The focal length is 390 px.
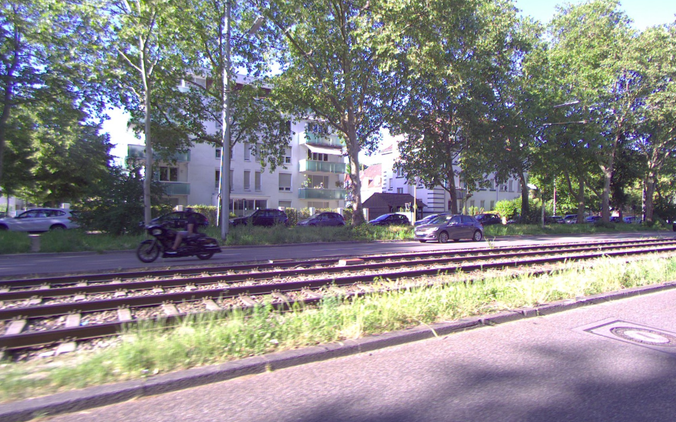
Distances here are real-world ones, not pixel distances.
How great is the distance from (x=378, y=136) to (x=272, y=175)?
1283 cm

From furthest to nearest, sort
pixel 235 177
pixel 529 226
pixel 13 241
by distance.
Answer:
pixel 235 177
pixel 529 226
pixel 13 241

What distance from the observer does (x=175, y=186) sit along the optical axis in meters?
35.2

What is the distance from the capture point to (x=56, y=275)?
9075 mm

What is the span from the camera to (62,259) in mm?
13084

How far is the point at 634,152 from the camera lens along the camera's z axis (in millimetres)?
51319

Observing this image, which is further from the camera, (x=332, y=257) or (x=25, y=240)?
(x=25, y=240)

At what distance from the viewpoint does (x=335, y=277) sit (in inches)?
367

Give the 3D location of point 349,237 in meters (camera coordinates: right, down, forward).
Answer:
(0.60, 1.40, 21.44)

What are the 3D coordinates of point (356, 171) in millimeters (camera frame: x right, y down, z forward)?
(1078, -2267, 23118)

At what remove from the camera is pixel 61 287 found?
8367 mm

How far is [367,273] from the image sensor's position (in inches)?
387

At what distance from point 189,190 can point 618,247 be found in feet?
110

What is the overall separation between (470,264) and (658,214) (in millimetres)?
54798

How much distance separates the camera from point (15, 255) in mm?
13779

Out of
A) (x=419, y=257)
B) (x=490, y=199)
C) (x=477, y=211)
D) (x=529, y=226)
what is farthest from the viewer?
(x=490, y=199)

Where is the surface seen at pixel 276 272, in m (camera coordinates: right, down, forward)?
(-1.45, 1.39, 9.30)

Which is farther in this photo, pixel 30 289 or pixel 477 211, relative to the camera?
pixel 477 211

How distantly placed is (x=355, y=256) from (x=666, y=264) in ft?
26.5

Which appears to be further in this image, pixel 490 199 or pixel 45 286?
pixel 490 199

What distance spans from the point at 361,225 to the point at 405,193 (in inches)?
1305

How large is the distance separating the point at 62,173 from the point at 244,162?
15.4 m

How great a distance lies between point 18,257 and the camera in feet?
44.9
